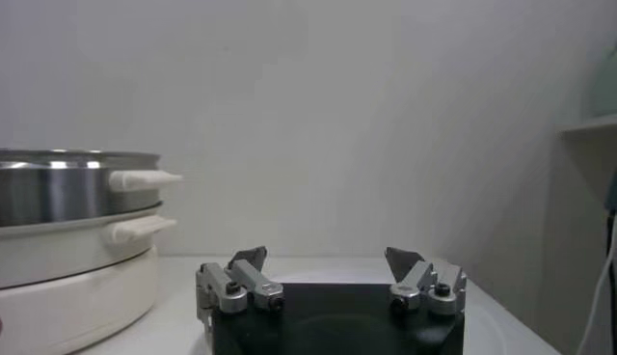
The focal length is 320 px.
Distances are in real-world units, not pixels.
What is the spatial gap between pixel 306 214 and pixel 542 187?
1.763 feet

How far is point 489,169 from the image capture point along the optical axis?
704mm

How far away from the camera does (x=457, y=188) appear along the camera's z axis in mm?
705

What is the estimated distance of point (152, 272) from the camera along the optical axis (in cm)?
43.9

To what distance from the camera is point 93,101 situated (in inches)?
28.35

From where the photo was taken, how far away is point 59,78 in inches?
28.44

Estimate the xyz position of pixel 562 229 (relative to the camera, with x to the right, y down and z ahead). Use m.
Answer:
(0.573, 0.114, 0.715)

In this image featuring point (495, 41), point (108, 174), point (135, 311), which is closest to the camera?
point (108, 174)

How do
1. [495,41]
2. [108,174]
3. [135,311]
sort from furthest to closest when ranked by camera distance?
[495,41], [135,311], [108,174]

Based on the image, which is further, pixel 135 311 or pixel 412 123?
pixel 412 123

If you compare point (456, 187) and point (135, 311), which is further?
point (456, 187)

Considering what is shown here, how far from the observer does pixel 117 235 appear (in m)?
0.350

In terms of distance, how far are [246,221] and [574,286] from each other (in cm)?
77.0

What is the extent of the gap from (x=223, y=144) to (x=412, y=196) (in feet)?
1.439

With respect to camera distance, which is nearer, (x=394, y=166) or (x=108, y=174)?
(x=108, y=174)

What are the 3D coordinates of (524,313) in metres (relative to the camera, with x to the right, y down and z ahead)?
(0.494, 0.311, 0.726)

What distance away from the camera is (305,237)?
2.322 feet

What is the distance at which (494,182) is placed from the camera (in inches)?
27.78

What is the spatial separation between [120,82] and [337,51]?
49.7 centimetres

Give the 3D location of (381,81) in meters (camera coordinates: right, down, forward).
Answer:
(0.152, -0.213, 0.691)

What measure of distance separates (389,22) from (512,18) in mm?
266

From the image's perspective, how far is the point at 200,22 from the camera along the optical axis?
703 millimetres

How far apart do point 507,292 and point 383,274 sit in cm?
35.5
